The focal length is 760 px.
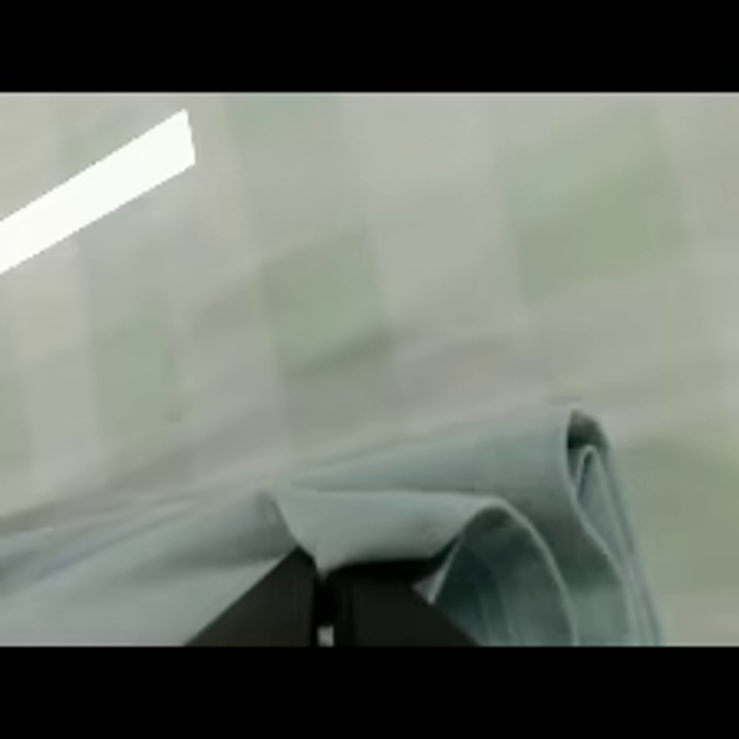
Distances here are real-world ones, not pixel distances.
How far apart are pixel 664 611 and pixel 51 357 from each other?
0.22 m

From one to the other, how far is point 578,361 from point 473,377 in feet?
0.09

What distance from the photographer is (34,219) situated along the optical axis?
0.29m

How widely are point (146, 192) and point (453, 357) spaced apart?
0.13 m

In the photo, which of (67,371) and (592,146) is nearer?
(592,146)

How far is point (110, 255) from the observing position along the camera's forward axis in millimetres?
272

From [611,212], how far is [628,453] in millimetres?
58

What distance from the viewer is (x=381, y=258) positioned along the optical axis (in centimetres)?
21.6

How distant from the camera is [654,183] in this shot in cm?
18.0

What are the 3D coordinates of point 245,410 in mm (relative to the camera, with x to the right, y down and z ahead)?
(-23, 0, 237)

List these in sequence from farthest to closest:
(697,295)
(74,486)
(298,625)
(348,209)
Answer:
(74,486)
(348,209)
(697,295)
(298,625)

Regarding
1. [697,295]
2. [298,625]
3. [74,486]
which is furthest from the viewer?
[74,486]

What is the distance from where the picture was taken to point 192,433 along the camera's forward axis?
247mm

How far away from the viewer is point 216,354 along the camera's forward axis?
0.24 m

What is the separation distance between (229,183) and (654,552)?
0.17 m

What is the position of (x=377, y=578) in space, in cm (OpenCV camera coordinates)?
(1.2, 3.6, 16.4)

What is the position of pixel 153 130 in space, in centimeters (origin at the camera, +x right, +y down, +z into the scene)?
(-5.8, -9.8, 26.4)

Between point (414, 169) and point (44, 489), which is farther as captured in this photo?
point (44, 489)

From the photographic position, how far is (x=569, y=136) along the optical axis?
7.50 inches

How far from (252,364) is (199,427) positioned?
0.03 meters

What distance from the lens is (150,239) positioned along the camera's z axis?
26.3 cm

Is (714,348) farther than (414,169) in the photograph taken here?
No

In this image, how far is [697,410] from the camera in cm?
17.3
